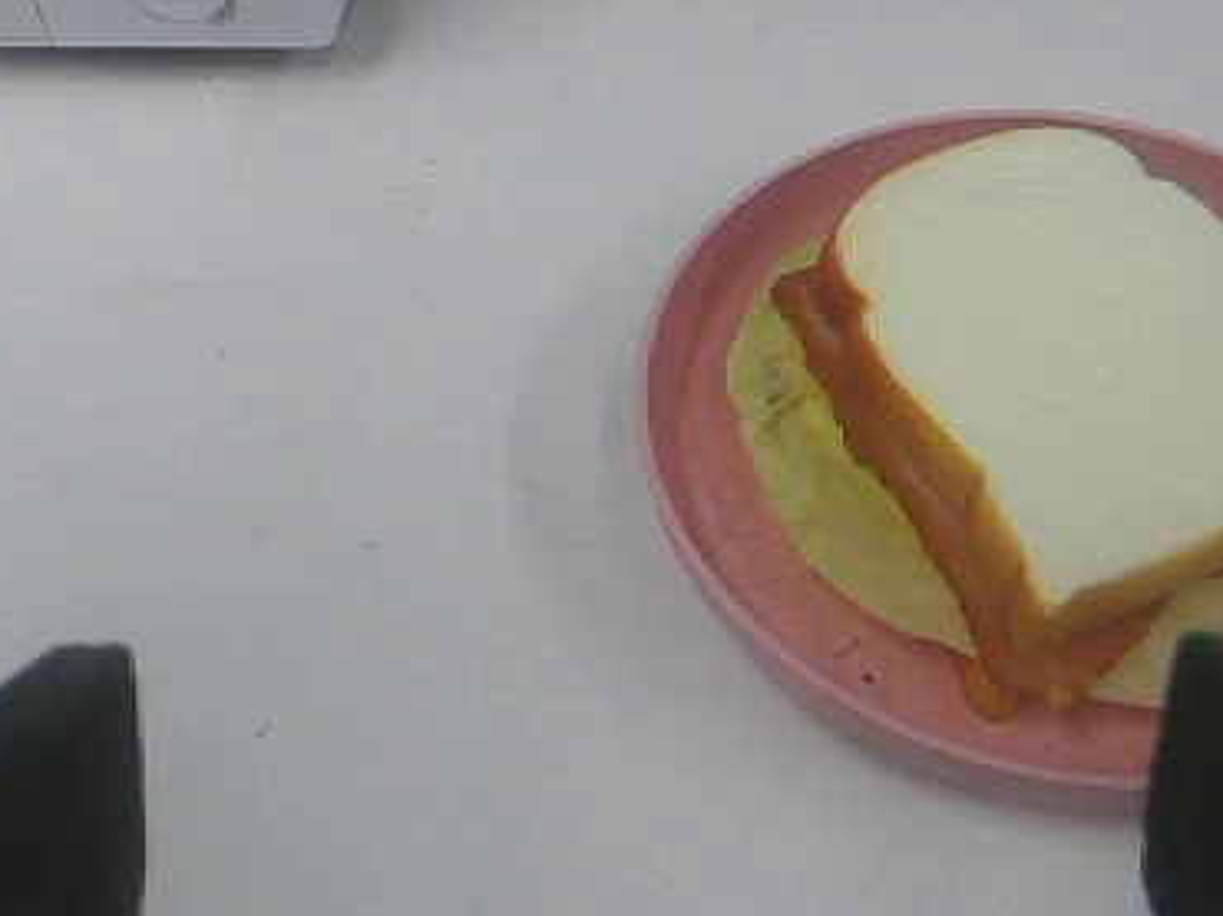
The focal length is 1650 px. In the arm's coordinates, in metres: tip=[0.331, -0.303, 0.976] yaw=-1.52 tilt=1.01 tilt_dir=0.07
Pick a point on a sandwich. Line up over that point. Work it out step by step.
Sandwich: pixel (1095, 395)
Going straight down, the gripper lands: below the picture
Error right in the picture ≈ 0.103 m
Error up in the picture ≈ 0.171 m
Picture right, in the arm's axes = (cos(yaw), sin(yaw)) = (cos(-1.52), sin(-1.52)) = (0.051, -0.999)
Picture up, in the arm's axes = (-sin(yaw), cos(yaw)) = (0.999, 0.051)
Move = error right · picture right + error up · picture up = 0.103 · (0.051, -0.999) + 0.171 · (0.999, 0.051) = (0.176, -0.094) m
New position = tip + move = (0.331, -0.303) + (0.176, -0.094) = (0.507, -0.397) m
Distance to move = √(0.176² + (-0.094)²) = 0.200 m
Lined up before the move (within 0.02 m)? 0.200 ≥ 0.02, so no
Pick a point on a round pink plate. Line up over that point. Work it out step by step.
Round pink plate: pixel (732, 510)
Going straight down, the gripper lands: below the picture
Error right in the picture ≈ 0.019 m
Error up in the picture ≈ 0.166 m
Picture right, in the arm's axes = (cos(yaw), sin(yaw)) = (cos(-1.52), sin(-1.52)) = (0.051, -0.999)
Picture up, in the arm's axes = (-sin(yaw), cos(yaw)) = (0.999, 0.051)
Move = error right · picture right + error up · picture up = 0.019 · (0.051, -0.999) + 0.166 · (0.999, 0.051) = (0.167, -0.011) m
New position = tip + move = (0.331, -0.303) + (0.167, -0.011) = (0.498, -0.314) m
Distance to move = √(0.167² + (-0.011)²) = 0.167 m
Lined up before the move (within 0.02 m)? 0.167 ≥ 0.02, so no
